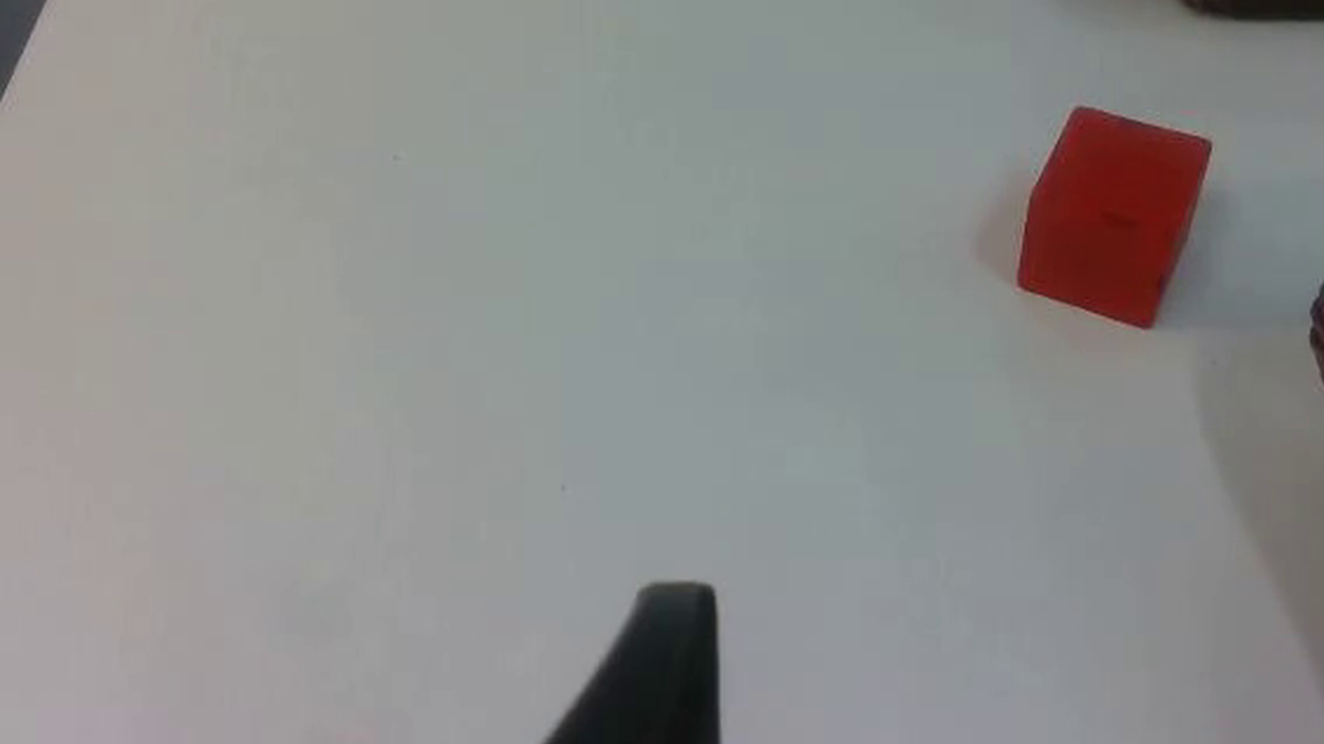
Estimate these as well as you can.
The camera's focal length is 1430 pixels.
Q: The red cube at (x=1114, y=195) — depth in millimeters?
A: 475
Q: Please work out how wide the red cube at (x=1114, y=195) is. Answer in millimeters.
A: 51
